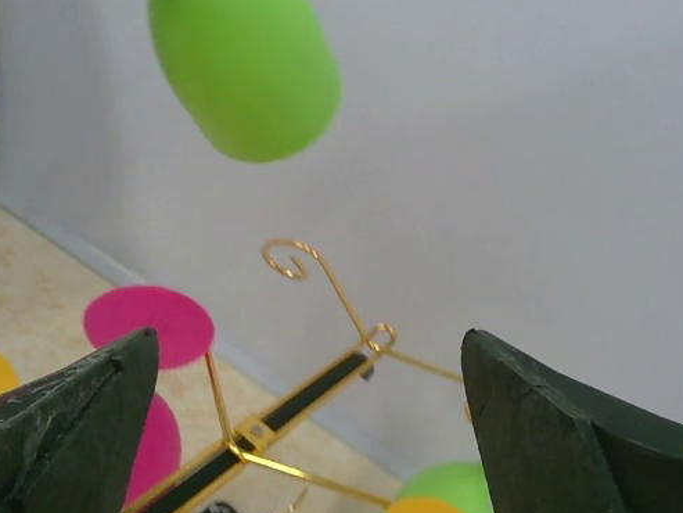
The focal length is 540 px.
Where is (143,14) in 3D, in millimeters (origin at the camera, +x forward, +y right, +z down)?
(639, -236, -288)

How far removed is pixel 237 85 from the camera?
246 mm

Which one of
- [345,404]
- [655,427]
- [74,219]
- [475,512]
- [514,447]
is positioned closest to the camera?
[655,427]

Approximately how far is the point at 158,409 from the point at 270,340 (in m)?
0.366

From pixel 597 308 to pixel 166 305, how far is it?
0.401 m

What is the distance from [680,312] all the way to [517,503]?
469 mm

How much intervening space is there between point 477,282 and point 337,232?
16.4cm

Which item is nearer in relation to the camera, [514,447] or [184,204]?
[514,447]

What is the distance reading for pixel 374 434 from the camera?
68.9cm

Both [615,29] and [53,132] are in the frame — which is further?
[53,132]

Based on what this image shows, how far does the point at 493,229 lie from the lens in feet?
1.781

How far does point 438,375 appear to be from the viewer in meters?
0.617

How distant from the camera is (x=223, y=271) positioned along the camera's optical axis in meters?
0.716

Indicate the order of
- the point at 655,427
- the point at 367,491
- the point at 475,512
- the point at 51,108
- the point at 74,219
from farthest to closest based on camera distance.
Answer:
the point at 74,219 > the point at 51,108 > the point at 367,491 > the point at 475,512 > the point at 655,427

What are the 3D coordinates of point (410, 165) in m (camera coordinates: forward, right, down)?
(0.559, 0.070, -0.092)

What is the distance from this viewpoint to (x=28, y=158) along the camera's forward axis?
0.814 meters

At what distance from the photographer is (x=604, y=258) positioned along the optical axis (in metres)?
0.507

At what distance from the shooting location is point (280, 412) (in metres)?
0.314

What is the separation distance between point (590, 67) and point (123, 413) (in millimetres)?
470

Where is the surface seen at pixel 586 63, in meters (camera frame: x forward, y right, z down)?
(0.462, 0.206, -0.162)

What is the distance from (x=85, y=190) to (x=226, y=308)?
27.9 cm

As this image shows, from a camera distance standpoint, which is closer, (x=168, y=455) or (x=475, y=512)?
(x=168, y=455)

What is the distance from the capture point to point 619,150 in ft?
1.554
